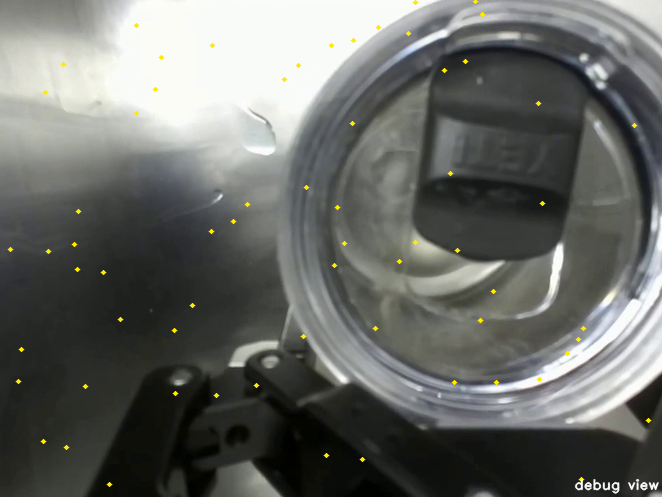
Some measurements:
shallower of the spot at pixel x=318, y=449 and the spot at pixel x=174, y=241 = spot at pixel x=318, y=449
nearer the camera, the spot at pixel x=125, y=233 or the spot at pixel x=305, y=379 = spot at pixel x=305, y=379
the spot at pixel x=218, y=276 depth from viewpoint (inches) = 8.3
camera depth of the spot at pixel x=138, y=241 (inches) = 8.1
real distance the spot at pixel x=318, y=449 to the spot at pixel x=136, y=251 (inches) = 5.5
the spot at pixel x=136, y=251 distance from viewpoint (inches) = 8.1
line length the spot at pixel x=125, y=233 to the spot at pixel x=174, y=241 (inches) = 0.7
